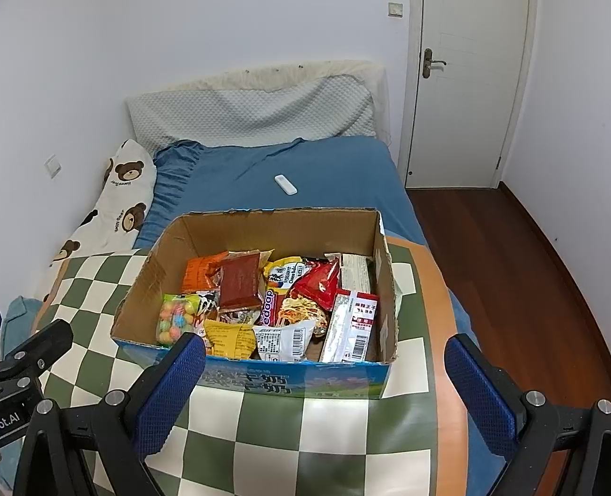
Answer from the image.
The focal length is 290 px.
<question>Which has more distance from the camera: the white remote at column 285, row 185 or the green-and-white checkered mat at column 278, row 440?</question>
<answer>Measured from the camera, the farther of the green-and-white checkered mat at column 278, row 440 and the white remote at column 285, row 185 is the white remote.</answer>
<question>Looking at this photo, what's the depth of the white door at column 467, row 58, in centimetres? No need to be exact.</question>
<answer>Along the camera's viewing axis, the white door at column 467, row 58 is 125 centimetres out.</answer>
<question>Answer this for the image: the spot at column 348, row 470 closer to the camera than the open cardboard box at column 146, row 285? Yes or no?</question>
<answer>yes</answer>
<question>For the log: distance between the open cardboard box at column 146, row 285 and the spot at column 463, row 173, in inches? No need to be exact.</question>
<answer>The open cardboard box at column 146, row 285 and the spot at column 463, row 173 sit about 83 inches from each other.</answer>
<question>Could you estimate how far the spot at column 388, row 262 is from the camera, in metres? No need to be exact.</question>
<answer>From the lens, the spot at column 388, row 262 is about 0.35 metres away.</answer>
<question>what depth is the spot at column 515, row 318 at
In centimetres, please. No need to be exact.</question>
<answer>The spot at column 515, row 318 sits 118 centimetres from the camera.</answer>
